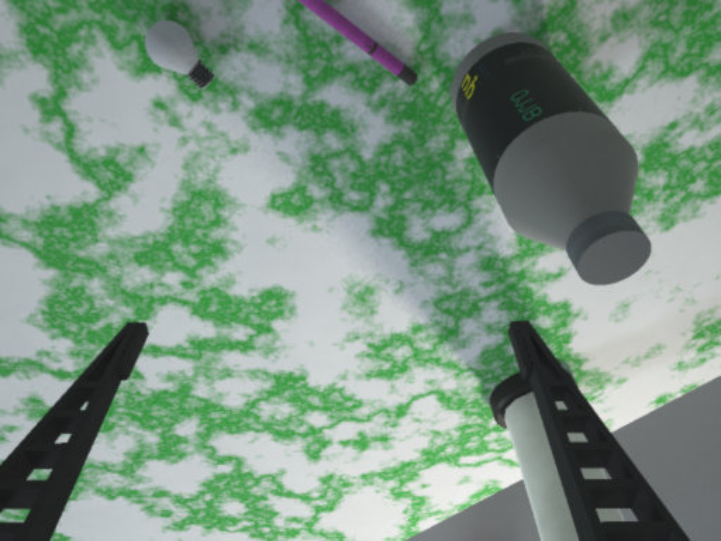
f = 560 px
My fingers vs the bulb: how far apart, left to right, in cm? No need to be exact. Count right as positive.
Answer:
-9
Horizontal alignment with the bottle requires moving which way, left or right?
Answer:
right
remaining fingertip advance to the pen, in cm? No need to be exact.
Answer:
21
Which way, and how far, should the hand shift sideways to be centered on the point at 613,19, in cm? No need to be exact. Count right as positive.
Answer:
+15
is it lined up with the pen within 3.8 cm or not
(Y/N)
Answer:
Y
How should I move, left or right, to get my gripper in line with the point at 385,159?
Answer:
right
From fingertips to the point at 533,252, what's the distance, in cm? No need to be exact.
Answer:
33
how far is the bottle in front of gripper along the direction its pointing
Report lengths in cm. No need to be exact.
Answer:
11
